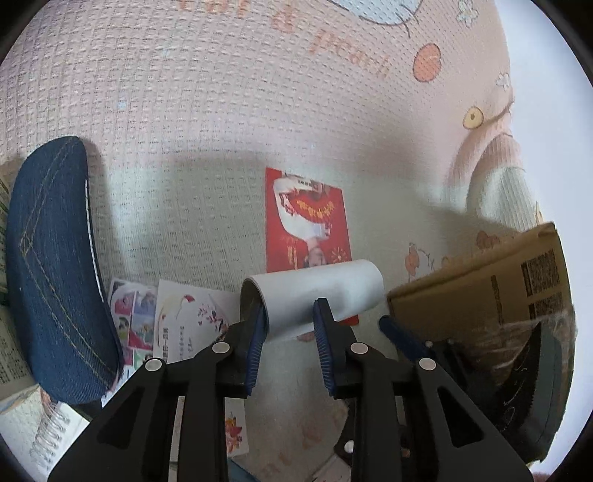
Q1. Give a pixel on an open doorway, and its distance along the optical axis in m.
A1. I don't see any open doorway in this image.

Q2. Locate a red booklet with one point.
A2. (307, 219)

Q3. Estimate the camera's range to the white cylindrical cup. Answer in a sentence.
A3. Relative to the camera, the white cylindrical cup sits at a depth of 0.133 metres.

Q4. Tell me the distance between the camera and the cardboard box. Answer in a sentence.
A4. Relative to the camera, the cardboard box sits at a depth of 0.141 metres.

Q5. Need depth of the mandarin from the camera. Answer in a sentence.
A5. This photo doesn't show any mandarin.

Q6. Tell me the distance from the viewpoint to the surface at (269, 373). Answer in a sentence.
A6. The range from the camera to the surface at (269, 373) is 0.140 metres.

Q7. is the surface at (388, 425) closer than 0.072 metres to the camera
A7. yes

